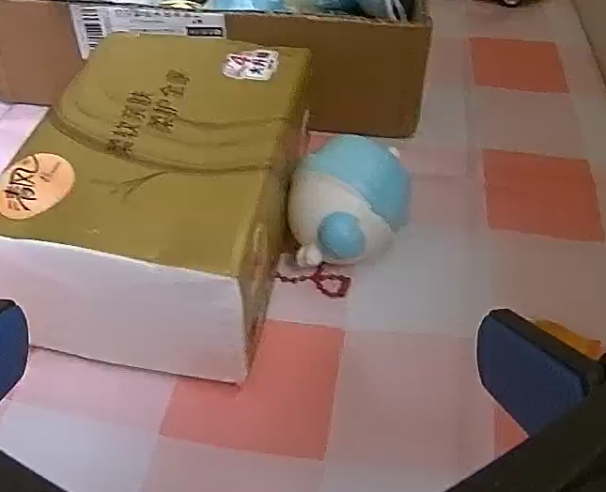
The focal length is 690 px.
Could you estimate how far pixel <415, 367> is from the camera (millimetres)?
Maybe 246 mm.
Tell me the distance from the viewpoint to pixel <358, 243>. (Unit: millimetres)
257 mm.
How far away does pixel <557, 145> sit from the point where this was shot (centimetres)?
About 33 cm from the camera.
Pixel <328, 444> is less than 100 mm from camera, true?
no
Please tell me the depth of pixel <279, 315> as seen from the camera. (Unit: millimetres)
Its depth is about 264 mm.
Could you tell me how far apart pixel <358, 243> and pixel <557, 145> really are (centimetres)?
Around 14 cm, point to point.
